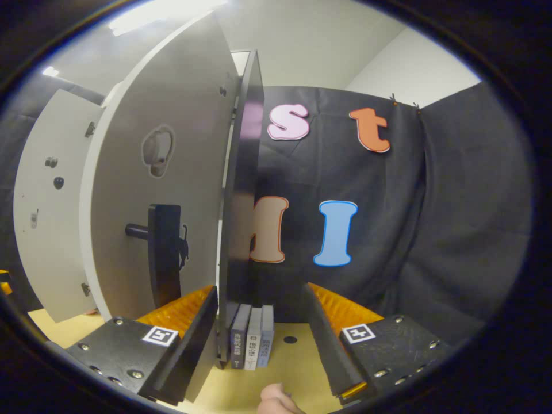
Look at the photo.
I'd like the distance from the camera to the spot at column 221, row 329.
30.6 centimeters from the camera.
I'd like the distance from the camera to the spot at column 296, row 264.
71.4 centimeters from the camera.
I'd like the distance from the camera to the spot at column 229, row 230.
30.4 centimeters from the camera.
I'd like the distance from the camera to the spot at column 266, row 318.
43.7 centimeters from the camera.
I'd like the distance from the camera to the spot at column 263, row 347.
37.0 centimeters from the camera.
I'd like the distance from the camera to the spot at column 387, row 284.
69.3 centimeters from the camera.
